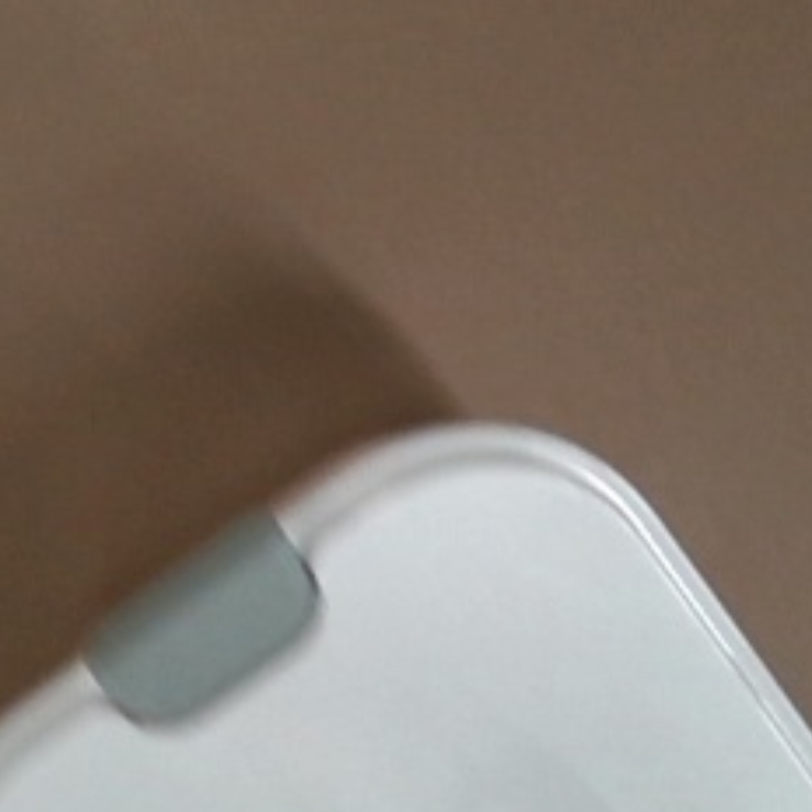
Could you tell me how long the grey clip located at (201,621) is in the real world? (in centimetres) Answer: 6.6 cm
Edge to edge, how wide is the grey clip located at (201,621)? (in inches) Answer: 1.4 in
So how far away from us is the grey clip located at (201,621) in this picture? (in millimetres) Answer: 368 mm
